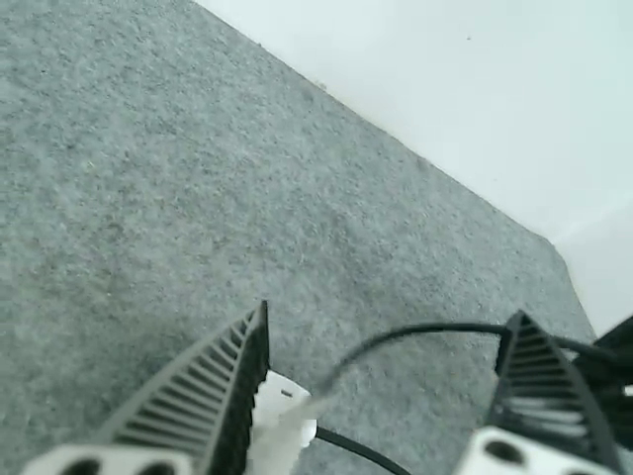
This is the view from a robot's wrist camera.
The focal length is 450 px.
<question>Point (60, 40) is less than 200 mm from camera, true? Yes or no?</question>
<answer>No</answer>
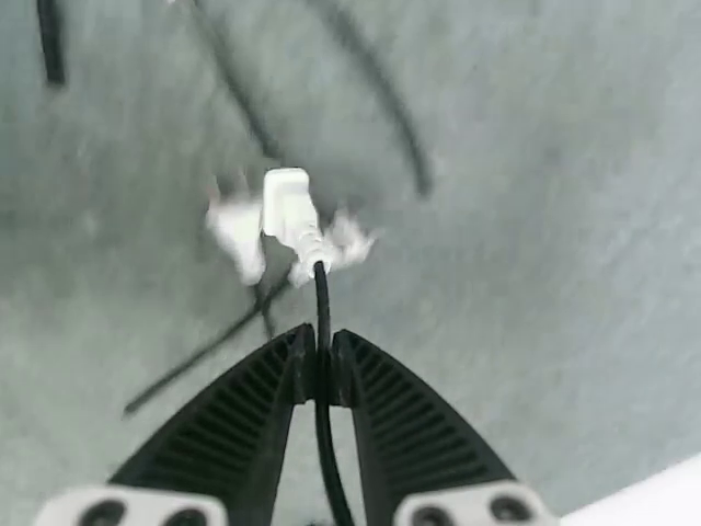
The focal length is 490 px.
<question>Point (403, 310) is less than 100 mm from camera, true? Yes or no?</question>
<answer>No</answer>
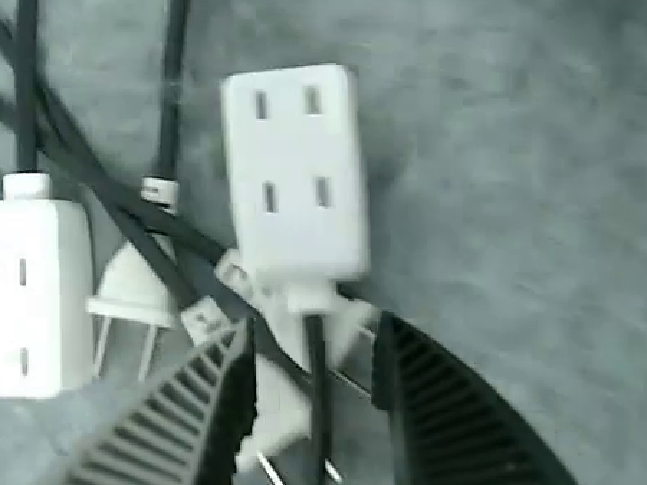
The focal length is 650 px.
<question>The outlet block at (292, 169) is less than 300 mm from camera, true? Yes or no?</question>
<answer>Yes</answer>
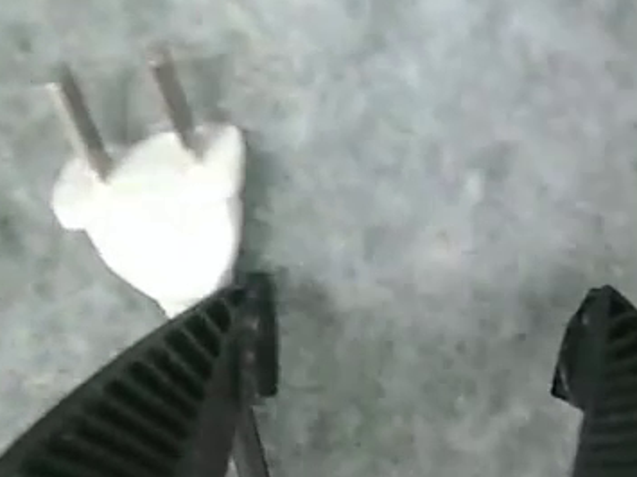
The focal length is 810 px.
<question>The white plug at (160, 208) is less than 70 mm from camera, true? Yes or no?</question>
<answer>No</answer>
